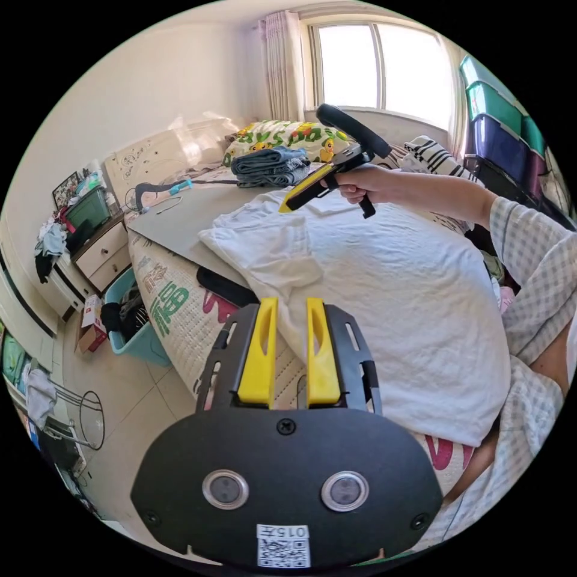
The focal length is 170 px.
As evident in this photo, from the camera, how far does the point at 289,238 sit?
38.6 centimetres

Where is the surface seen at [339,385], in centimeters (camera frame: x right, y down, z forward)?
(2.1, 3.9, 6.4)

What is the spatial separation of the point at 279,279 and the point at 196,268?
220 millimetres

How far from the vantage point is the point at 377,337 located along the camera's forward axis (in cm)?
21.5

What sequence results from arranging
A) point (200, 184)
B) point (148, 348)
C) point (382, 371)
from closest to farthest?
point (382, 371)
point (148, 348)
point (200, 184)

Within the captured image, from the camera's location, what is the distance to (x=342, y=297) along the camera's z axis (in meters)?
0.26

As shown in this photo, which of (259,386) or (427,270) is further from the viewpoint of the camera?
(427,270)

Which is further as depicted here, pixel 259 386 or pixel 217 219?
pixel 217 219

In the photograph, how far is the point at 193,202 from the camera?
0.74m

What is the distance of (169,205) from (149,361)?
0.94 meters

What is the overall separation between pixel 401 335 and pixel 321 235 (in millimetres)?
281

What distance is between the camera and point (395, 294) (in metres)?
0.26

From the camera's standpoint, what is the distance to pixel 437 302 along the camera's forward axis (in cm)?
23.3

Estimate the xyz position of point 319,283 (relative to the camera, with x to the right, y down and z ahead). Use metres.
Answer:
(0.051, -0.018, 0.289)

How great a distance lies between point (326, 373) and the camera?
7.0 centimetres

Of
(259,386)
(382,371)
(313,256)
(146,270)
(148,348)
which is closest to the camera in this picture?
(259,386)

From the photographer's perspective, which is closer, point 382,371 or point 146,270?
point 382,371

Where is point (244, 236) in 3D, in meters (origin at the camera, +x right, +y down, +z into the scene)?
(-0.118, -0.147, 0.412)

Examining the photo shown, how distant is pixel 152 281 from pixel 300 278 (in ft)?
1.36

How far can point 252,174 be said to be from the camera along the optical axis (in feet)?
2.28

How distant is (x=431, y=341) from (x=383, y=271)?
15.5 cm

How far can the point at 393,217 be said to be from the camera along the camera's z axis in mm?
428

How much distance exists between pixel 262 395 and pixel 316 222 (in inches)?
17.61
